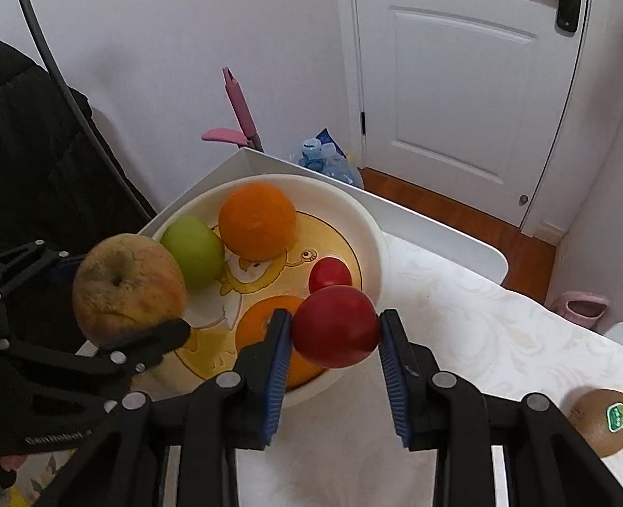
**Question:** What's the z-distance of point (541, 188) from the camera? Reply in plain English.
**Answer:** The estimated depth of point (541, 188) from the camera is 35.6 inches.

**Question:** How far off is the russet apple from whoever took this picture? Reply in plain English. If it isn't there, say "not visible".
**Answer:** The russet apple has a depth from the camera of 5.6 inches.

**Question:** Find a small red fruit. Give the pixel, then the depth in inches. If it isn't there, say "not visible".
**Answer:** (336, 326), 4.1 inches

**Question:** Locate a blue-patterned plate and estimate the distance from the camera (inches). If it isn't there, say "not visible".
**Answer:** not visible

